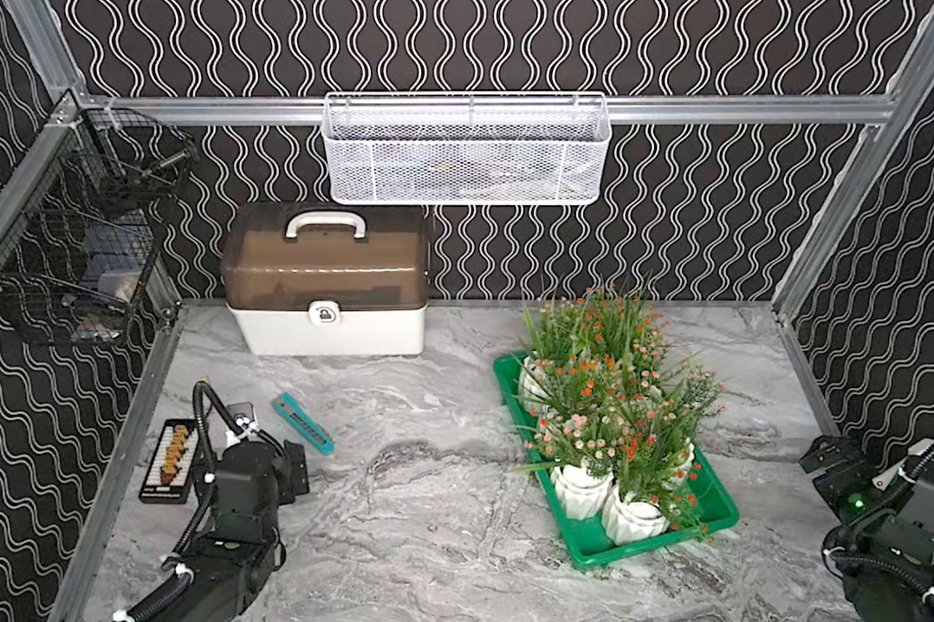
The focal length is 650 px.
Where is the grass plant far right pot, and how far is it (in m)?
(649, 491), 0.885 m
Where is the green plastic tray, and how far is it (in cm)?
(707, 504), 95.0 cm
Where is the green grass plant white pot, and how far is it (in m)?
(558, 340), 1.005 m
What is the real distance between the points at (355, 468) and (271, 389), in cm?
22.1
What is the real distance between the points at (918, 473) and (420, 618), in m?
0.594
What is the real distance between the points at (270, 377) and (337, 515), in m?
0.296
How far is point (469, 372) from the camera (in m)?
1.130
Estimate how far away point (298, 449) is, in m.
0.839
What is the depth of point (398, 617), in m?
0.862
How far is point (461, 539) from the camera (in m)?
0.931
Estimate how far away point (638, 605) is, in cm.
87.5
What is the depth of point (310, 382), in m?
1.112
